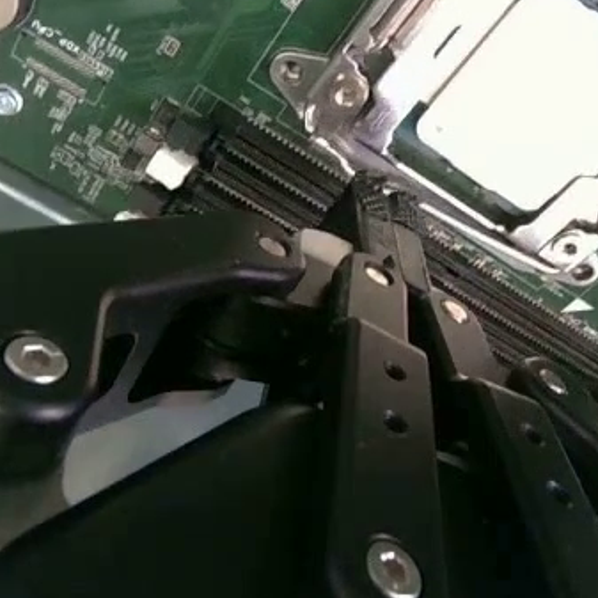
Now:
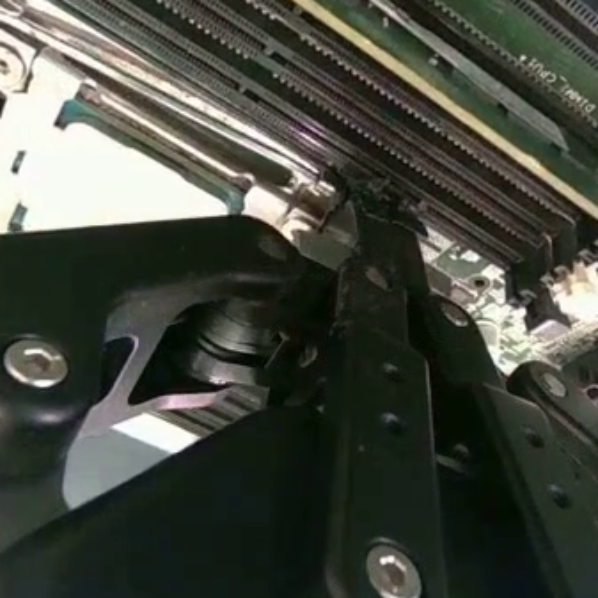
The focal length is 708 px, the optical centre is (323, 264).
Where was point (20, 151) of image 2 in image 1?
[455, 28]
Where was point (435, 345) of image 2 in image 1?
on the gripper
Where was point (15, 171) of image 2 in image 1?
[436, 54]
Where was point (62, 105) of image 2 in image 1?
out of view
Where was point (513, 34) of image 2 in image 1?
out of view
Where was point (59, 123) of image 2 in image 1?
out of view
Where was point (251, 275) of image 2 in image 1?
on the gripper
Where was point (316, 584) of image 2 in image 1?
on the gripper
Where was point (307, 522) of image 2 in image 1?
on the gripper
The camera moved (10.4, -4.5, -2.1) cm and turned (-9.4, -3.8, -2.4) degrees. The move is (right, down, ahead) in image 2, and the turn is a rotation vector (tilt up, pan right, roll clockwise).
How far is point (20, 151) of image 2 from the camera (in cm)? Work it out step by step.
Same point in image 1: (455, 28)
Lens distortion: small
Corrected for the turn = (455, 28) rotated by (9.4, 3.8, 2.4) degrees = (529, -107)
Disparity in x = 529 − 20 = 509 px
Pixels from centre = 529 − 323 = 206 px
Depth = (focal length × move right − pixels from centre × move ahead) ÷ disparity = (708 × 10.4 − 206 × (-2.1)) ÷ 509 = (7363.2 − (-432.6)) ÷ 509 = 7795.8 ÷ 509 = 15.3 cm
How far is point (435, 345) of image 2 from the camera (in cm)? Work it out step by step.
Same point in image 1: it moves with the camera, so can't triangulate
Depth by eye ≈ 11.2 cm
